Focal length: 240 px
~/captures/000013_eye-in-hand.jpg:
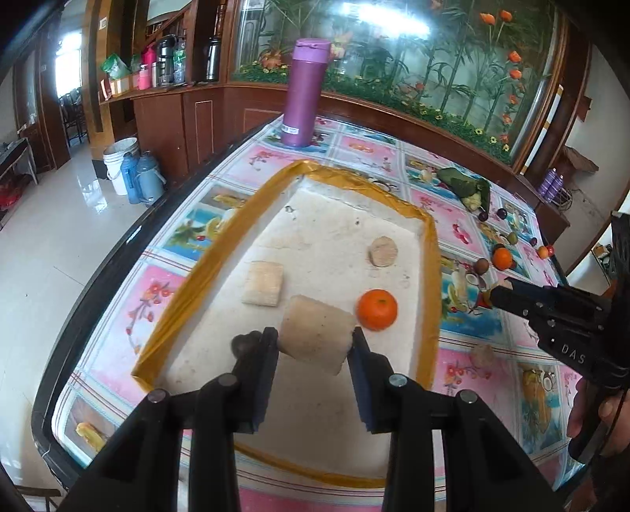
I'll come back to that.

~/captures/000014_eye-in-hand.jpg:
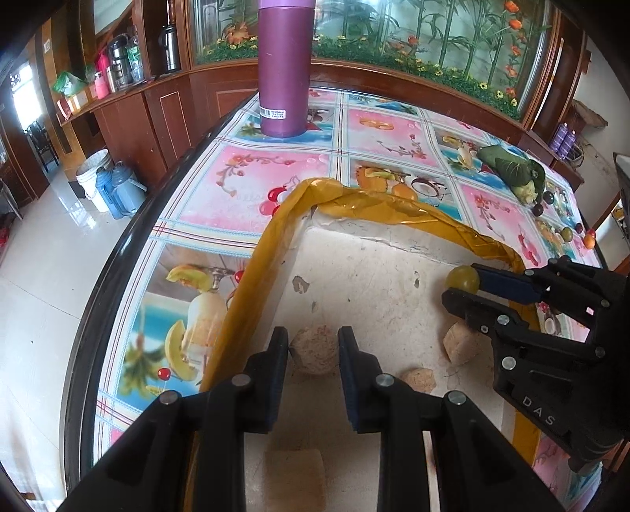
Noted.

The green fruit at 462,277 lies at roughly 5.3 in from the camera.
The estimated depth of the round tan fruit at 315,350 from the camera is 4.5 in.
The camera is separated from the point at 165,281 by 6.0 in.
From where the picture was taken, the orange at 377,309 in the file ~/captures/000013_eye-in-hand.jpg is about 7.5 in away.
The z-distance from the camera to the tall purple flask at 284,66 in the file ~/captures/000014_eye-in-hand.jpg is 7.7 in.
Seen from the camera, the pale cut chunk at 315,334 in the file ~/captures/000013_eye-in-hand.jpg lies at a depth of 4.2 in.
